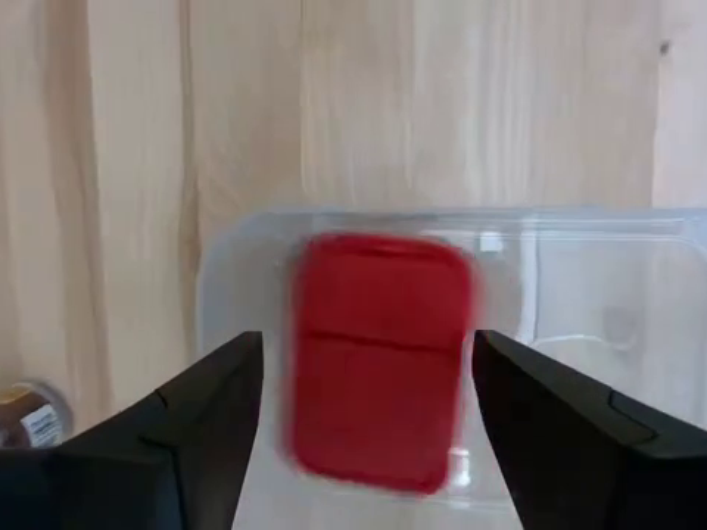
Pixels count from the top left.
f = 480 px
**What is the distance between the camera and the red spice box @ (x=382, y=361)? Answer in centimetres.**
12

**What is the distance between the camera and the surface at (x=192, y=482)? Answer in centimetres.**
6

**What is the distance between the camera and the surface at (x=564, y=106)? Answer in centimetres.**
19

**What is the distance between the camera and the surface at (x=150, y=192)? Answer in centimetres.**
21

